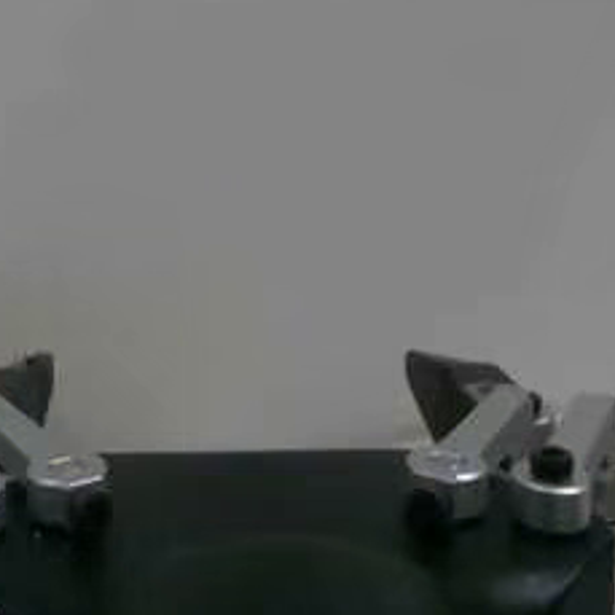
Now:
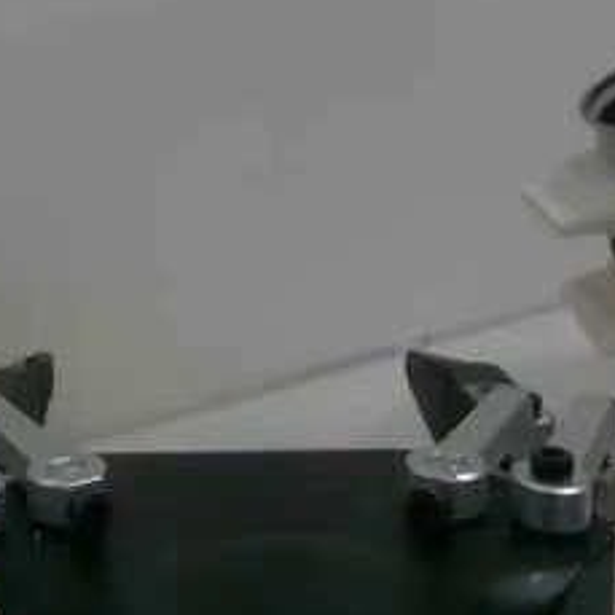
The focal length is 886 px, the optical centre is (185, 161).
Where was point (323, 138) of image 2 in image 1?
[446, 187]
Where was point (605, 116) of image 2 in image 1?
out of view
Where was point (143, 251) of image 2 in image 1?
[248, 289]
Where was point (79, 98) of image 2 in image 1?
[194, 128]
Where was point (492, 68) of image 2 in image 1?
out of view
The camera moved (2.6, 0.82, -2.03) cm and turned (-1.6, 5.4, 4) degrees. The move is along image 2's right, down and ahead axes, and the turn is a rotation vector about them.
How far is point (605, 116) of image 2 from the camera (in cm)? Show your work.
Same point in image 1: out of view, so can't triangulate
Depth ~ 44.9 cm
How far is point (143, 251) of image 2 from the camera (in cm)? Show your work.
Same point in image 1: (248, 289)
Lens distortion: small
With the camera's turn undone = (248, 289) rotated by (1.6, -5.4, -4) degrees = (172, 262)
Parallax in x = 172 - 143 = 29 px
Pixels from centre = 172 - 185 = -13 px
Depth = (focal length * move right - pixels from centre * move ahead) / parallax = (886 * 2.6 - (-13) * (-2.03)) / 29 = (2303.6 - 26.39) / 29 = 2277.21 / 29 = 78.5 cm
